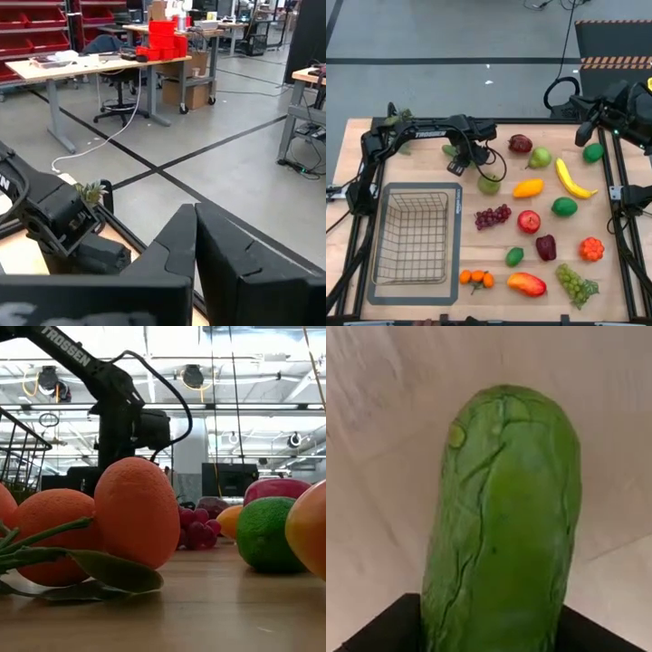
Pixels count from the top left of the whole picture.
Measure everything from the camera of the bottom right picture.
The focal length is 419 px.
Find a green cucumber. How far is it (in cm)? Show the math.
Pixel: (503, 540)
Edges: (425, 573), (565, 595)
Apparent size = sqrt((565 - 425)^2 + (595 - 573)^2) = 142 px
Actual size ≈ 2.9 cm
Depth = focal length * actual size / apparent size = 419 * 2.9 / 142 = 8.6 cm
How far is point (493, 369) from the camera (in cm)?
10.5
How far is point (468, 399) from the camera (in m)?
0.108
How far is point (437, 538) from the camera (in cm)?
8.8
